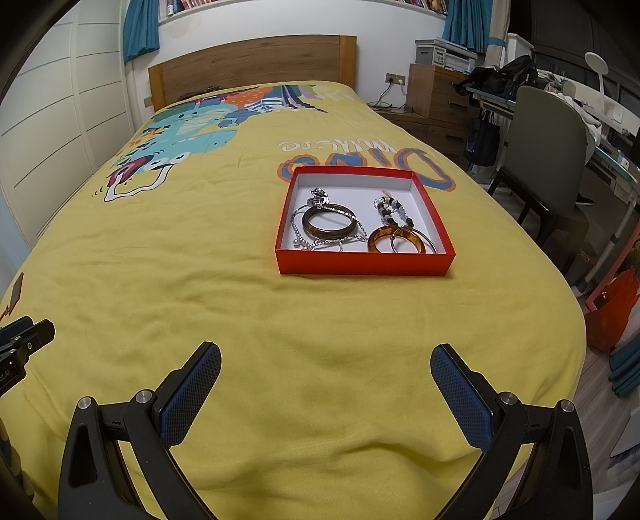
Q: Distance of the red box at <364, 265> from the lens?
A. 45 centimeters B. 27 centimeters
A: B.
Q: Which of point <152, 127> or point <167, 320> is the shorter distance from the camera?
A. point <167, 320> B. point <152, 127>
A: A.
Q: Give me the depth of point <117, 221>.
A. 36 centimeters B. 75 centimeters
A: A.
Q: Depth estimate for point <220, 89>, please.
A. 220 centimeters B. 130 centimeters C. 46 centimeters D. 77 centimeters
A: B.
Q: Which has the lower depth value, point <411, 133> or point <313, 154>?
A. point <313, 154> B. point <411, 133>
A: A.
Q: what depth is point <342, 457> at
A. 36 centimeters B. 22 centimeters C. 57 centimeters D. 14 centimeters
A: D.
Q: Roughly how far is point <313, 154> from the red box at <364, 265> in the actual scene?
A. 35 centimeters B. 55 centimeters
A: A.
